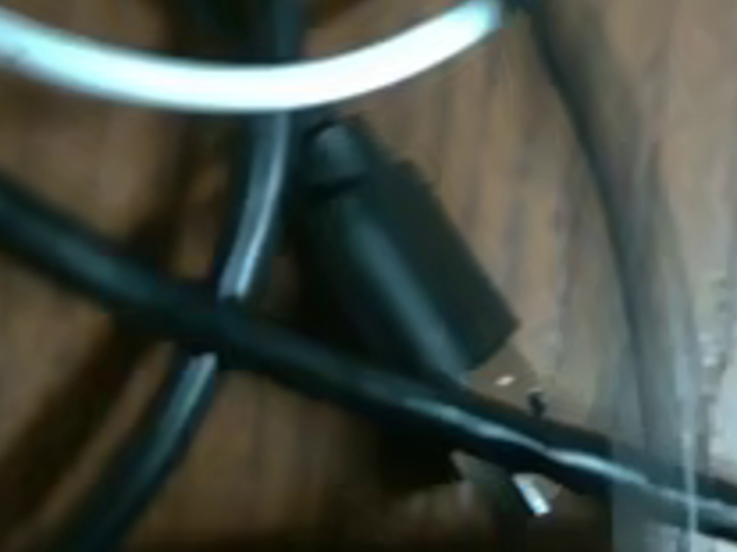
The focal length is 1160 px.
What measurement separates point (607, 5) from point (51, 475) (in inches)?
2.49

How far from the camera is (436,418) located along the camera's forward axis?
94 mm

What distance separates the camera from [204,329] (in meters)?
0.10

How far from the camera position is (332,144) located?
97 mm

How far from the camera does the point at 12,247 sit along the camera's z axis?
9.8cm

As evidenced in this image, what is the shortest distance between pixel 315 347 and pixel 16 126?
0.107 feet

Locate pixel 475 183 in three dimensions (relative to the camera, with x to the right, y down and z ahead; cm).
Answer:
(1.0, -0.8, 10.3)

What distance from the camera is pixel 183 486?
103 mm

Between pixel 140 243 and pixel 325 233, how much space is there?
0.66 inches

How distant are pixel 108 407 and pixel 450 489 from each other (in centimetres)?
3.0

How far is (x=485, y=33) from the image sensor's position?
0.10 m

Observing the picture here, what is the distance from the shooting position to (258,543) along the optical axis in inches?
4.03

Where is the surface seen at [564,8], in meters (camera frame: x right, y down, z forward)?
(0.018, -0.025, 0.104)

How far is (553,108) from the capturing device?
4.08 inches

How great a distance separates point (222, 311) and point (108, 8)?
1.15 inches

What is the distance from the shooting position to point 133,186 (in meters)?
0.10

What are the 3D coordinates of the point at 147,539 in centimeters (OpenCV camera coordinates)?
(-1.8, 2.2, 10.2)
